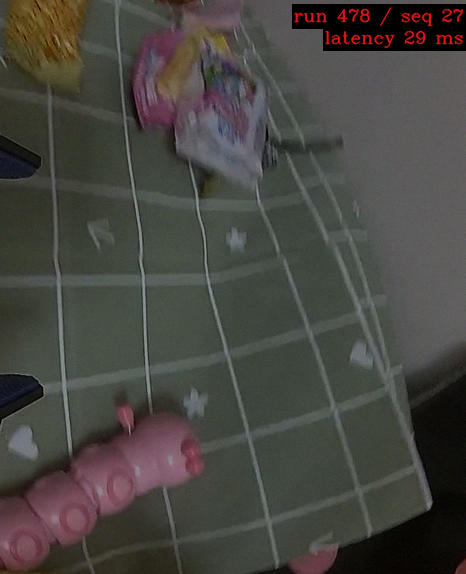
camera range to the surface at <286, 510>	7.6 in
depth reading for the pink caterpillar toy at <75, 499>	5.9 in
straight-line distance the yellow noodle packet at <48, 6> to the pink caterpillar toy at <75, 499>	9.0 in
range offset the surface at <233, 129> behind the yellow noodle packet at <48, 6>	3.2 in
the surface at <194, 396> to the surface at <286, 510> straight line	3.2 in
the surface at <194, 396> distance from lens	8.8 in
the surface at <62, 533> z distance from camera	5.5 in
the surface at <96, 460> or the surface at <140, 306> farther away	The surface at <140, 306>
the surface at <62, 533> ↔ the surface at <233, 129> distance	9.0 in
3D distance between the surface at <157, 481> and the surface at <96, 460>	1.2 in
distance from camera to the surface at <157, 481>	7.0 in
